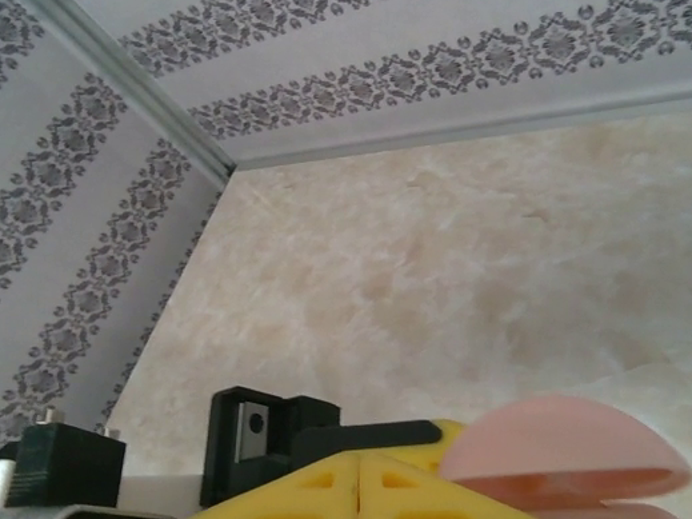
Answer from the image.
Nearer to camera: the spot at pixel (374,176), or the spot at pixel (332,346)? The spot at pixel (332,346).
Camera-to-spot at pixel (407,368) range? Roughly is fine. About 0.49 meters.
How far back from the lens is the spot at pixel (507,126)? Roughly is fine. About 0.60 meters.
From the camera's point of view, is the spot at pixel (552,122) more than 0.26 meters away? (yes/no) Yes.
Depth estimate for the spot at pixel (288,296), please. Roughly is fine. About 0.63 meters.
